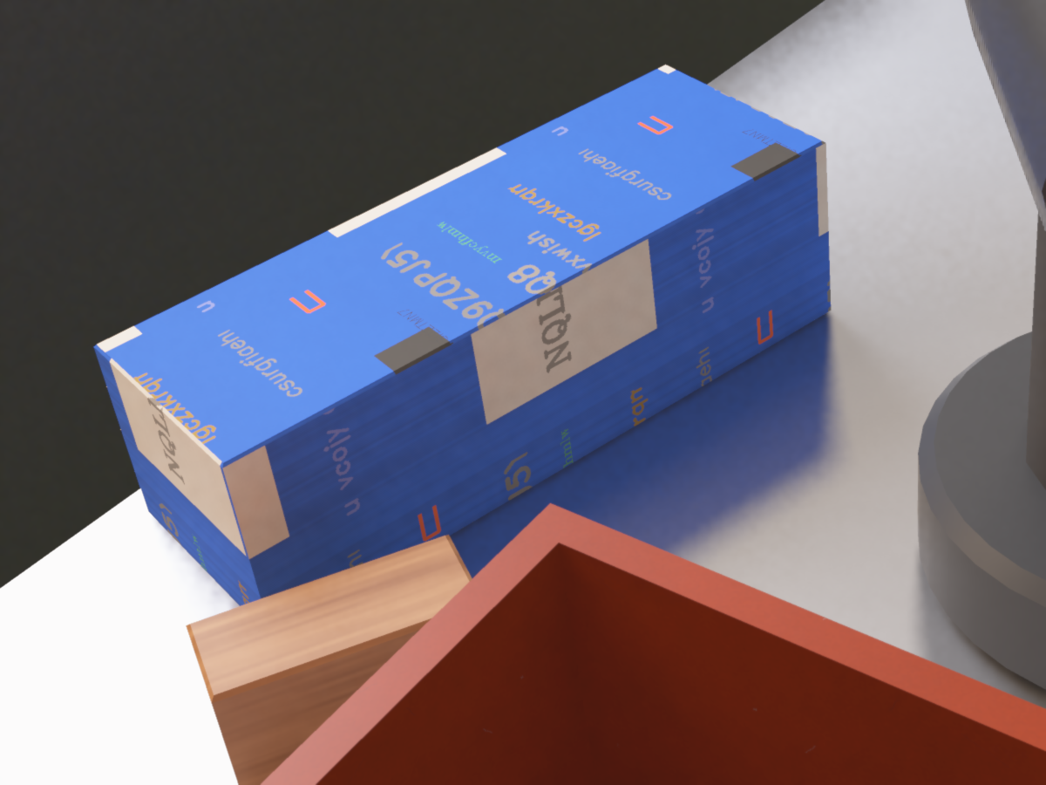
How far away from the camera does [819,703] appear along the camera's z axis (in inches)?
12.62

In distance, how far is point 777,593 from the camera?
0.497 meters

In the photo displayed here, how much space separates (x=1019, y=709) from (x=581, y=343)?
0.247 metres

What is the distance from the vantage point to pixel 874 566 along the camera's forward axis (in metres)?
0.500

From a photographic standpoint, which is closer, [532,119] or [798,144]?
[798,144]

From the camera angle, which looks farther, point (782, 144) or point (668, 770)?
point (782, 144)

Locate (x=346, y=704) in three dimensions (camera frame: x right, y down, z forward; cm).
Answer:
(-3.0, 5.3, 31.7)

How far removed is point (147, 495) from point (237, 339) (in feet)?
0.214

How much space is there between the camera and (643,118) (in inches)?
22.72

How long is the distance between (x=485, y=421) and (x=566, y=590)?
0.563 feet

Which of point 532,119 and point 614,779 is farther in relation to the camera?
point 532,119

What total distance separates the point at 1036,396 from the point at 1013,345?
5.8 centimetres

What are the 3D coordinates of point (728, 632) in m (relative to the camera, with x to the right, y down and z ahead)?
(0.036, 0.042, 0.326)

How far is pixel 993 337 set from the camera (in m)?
0.571

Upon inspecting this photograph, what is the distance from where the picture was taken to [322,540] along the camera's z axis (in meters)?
0.500

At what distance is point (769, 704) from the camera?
330 millimetres

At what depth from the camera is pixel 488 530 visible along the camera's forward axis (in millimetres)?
530
